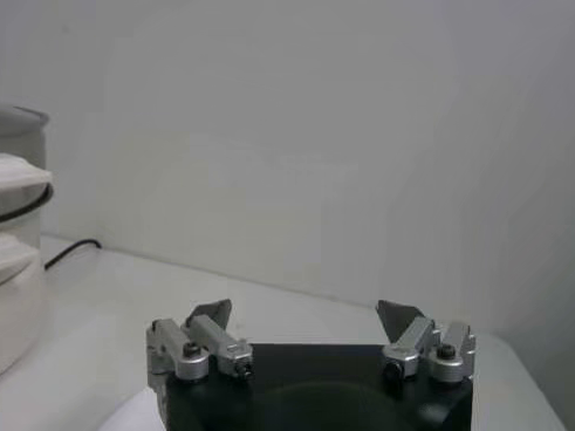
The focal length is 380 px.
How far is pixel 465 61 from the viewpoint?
45.8 cm

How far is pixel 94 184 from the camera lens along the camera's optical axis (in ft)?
2.004

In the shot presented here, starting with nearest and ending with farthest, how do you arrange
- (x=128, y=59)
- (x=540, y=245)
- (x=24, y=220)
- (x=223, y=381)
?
(x=223, y=381)
(x=24, y=220)
(x=540, y=245)
(x=128, y=59)

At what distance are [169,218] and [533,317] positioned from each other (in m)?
0.539

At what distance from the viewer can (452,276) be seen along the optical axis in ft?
1.715

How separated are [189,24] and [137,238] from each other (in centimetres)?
33.0

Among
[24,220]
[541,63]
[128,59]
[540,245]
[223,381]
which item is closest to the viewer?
[223,381]

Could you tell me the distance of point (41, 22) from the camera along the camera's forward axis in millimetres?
570

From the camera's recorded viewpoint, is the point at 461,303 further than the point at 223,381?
Yes

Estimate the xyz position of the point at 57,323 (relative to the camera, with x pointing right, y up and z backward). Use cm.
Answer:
(-25.6, -12.1, -42.4)

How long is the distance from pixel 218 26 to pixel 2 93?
1.248 ft

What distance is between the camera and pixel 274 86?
1.690 feet

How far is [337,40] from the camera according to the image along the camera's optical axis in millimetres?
485

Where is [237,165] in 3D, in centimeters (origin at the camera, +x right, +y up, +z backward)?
(-7.2, 7.1, -55.2)

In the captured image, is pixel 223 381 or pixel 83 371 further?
pixel 83 371

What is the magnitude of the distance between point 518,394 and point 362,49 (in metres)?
0.437

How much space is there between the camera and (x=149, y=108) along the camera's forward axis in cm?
56.3

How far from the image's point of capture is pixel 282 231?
560mm

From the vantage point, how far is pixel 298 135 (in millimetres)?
523

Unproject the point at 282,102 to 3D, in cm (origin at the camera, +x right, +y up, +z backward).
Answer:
(-0.6, 15.2, -51.8)

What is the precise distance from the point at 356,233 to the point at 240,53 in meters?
0.292

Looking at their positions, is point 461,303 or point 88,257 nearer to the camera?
point 461,303

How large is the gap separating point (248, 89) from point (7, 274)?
35.3 cm
